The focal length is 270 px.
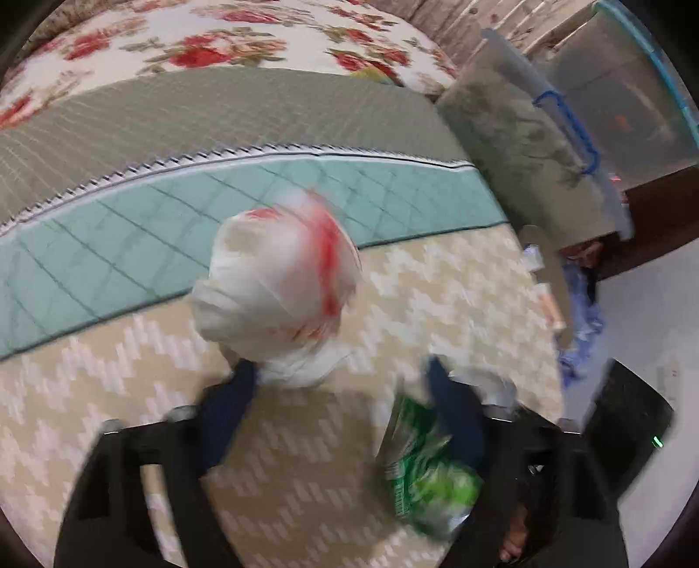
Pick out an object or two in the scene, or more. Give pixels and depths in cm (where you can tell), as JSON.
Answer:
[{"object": "can", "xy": [424, 476]}, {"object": "bedspread", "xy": [131, 371], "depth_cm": 9.1}, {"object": "teal quilted band", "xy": [131, 227]}]

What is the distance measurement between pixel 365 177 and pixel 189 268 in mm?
148

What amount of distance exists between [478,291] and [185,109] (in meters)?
0.294

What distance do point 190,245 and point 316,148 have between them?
12.4cm

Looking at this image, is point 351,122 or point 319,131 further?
point 351,122

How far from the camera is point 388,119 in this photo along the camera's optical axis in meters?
0.253

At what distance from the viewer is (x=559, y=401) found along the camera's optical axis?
246 mm

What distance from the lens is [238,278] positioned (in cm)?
7.4

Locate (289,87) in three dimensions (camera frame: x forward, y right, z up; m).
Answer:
(0.208, -0.054, 0.208)

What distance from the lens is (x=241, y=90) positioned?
180mm

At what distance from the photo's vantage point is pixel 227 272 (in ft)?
0.243

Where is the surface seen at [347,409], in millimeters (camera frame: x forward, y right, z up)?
(133, 3, -61)

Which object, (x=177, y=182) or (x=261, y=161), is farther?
(x=261, y=161)

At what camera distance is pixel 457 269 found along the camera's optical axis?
212 millimetres

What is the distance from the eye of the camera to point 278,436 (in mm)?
113

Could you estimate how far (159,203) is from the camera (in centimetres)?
12.0

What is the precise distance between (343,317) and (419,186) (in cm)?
15.6

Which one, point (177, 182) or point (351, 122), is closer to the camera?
point (177, 182)
